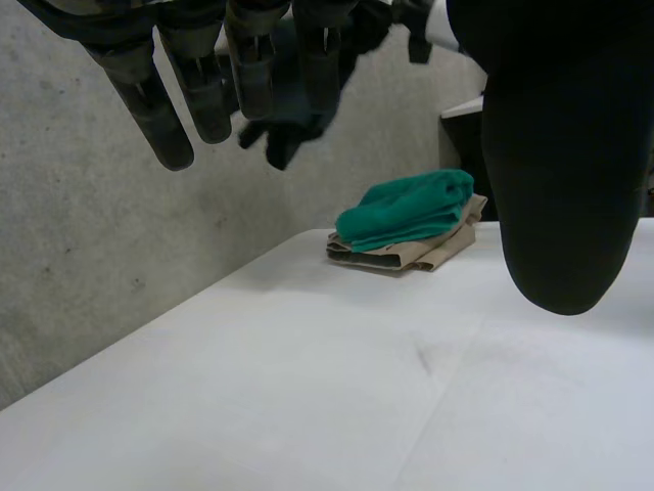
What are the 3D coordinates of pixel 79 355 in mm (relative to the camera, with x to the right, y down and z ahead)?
(-388, 166, 621)

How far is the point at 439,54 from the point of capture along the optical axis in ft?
5.531

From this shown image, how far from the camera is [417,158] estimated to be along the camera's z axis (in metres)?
1.529

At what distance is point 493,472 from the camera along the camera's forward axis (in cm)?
28.0

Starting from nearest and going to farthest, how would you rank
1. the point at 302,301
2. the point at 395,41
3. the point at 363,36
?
the point at 363,36, the point at 302,301, the point at 395,41

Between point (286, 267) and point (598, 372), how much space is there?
21.64 inches

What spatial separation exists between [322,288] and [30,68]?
20.92 inches

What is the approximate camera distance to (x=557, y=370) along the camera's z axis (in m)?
0.355

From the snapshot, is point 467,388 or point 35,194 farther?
point 35,194

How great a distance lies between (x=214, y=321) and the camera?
25.02 inches

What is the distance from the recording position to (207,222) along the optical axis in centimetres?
80.5

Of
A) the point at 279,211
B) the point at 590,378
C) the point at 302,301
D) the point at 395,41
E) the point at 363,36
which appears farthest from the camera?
the point at 395,41

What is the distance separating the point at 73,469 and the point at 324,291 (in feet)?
1.235

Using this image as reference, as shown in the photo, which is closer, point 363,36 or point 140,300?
point 363,36

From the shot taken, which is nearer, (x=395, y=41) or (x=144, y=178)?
(x=144, y=178)

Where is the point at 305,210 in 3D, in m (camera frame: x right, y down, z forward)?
(-0.059, -0.099, 1.033)

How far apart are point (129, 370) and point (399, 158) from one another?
1.125 meters

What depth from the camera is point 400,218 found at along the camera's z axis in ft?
1.989

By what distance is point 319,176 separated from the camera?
107.5 centimetres

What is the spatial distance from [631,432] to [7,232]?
0.726 m

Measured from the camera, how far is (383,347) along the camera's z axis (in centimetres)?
45.4

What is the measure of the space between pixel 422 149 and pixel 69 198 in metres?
1.266

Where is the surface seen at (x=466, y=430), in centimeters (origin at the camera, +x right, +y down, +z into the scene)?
(11.1, 14.5, 32.0)
